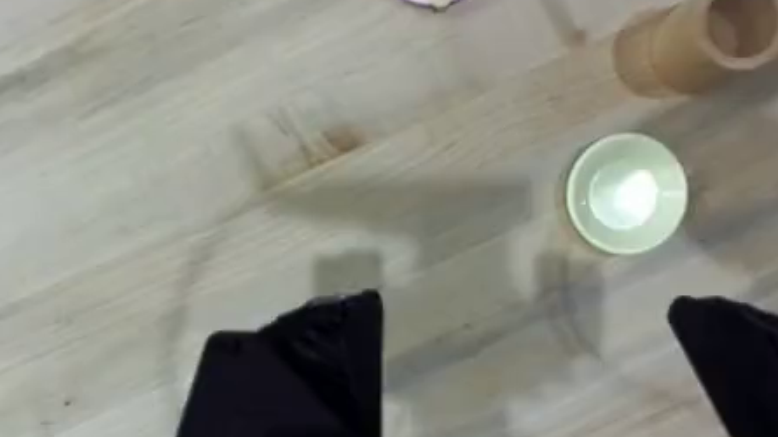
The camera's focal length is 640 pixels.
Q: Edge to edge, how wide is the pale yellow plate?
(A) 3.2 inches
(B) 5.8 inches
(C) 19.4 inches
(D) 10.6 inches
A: (A)
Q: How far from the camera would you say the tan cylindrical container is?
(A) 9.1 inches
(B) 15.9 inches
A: (B)
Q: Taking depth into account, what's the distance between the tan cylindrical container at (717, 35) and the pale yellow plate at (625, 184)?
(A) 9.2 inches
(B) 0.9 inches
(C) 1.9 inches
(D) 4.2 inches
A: (D)
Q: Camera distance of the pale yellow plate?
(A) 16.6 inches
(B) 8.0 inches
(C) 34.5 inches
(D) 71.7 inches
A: (A)
